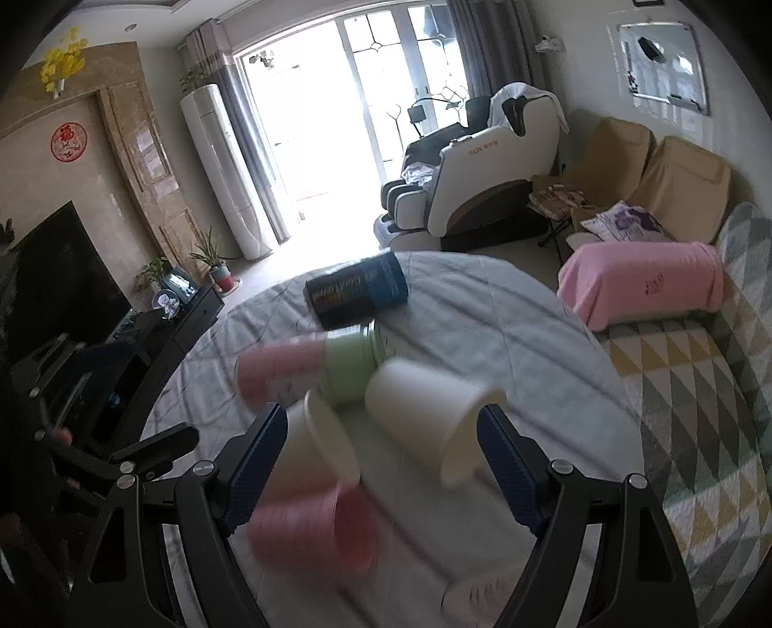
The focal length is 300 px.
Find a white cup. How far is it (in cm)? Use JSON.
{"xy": [430, 408], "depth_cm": 16.9}
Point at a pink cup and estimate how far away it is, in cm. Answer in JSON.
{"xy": [323, 533], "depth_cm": 12.8}
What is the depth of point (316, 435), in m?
0.17
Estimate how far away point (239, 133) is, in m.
1.95
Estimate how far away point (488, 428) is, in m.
0.10
